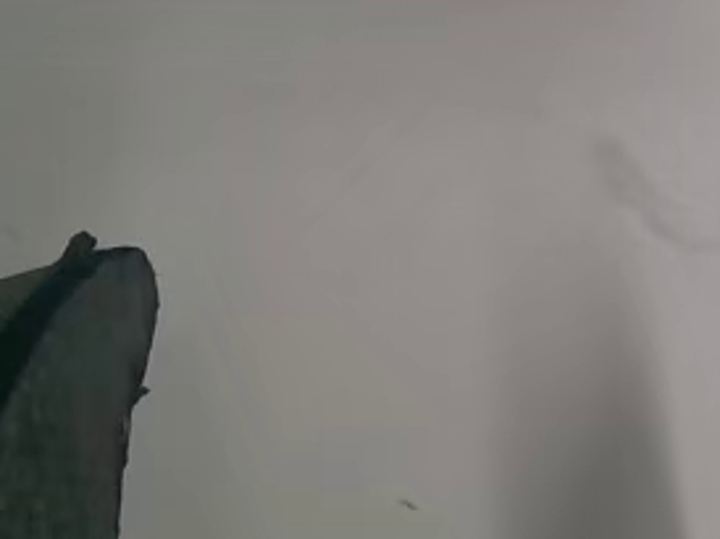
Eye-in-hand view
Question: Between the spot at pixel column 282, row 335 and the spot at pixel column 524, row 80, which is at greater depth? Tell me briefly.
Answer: The spot at pixel column 524, row 80, by depth.

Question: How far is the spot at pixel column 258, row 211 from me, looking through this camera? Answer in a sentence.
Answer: The spot at pixel column 258, row 211 sits about 12.0 cm away.

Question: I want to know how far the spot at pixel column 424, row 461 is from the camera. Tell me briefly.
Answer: 11.2 cm or so.

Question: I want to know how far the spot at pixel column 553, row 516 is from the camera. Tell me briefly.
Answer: 11.3 cm, roughly.

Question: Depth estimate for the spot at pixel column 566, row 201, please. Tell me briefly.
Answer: Roughly 13.7 cm from the viewpoint.

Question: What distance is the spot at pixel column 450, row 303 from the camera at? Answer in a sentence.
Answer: It's about 12.3 cm away.

